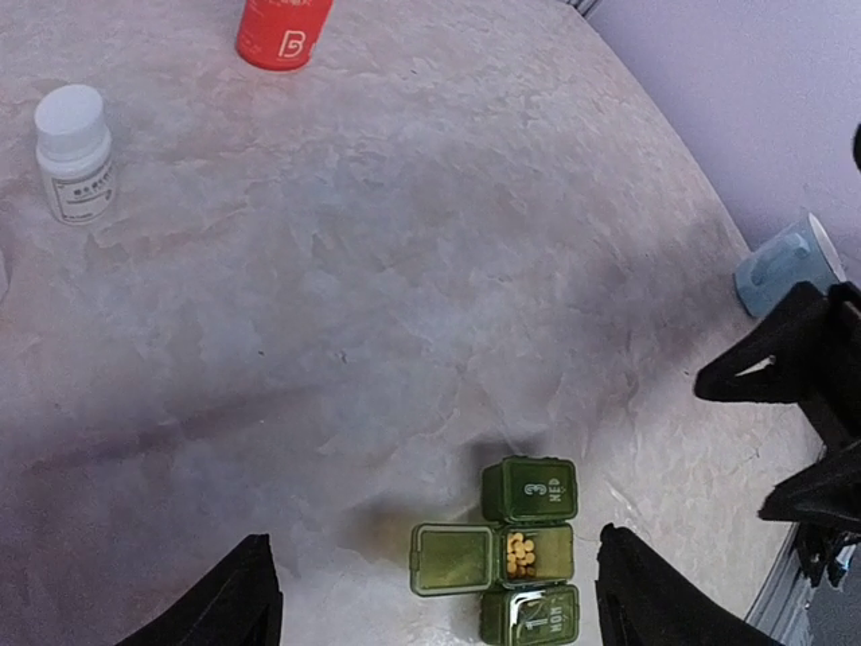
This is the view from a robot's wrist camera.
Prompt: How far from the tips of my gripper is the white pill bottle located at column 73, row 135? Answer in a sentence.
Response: The white pill bottle located at column 73, row 135 sits 18.1 cm from the gripper's fingertips.

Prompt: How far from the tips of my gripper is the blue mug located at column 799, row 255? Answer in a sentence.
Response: The blue mug located at column 799, row 255 sits 44.0 cm from the gripper's fingertips.

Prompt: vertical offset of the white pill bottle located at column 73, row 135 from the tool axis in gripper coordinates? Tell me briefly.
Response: You'd move 9.2 cm up.

